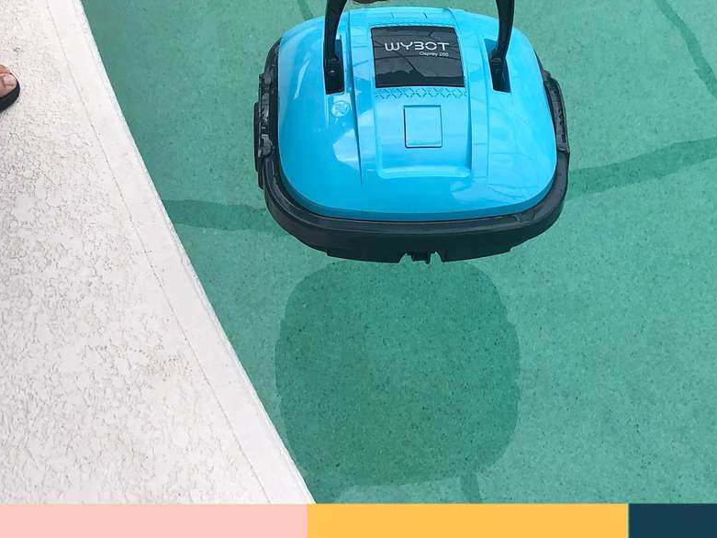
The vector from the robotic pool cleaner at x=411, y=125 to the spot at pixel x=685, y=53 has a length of 0.66m.
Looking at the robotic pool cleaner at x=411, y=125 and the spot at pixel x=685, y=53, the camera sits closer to the robotic pool cleaner at x=411, y=125.
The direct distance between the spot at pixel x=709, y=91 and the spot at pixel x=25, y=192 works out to 0.92m.
